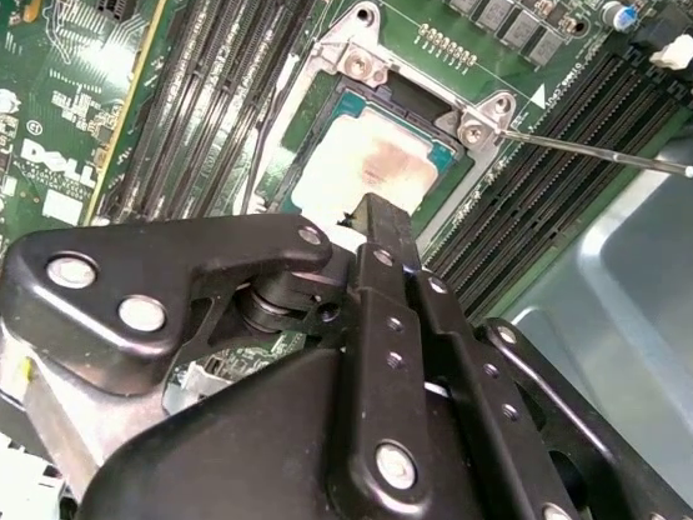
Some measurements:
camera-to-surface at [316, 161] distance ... 173 millimetres
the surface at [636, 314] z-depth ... 170 millimetres
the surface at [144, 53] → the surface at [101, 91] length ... 47 millimetres
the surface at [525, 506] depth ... 66 millimetres
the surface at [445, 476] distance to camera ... 73 millimetres
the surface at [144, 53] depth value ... 129 millimetres
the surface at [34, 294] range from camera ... 63 millimetres
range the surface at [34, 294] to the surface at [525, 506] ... 70 millimetres
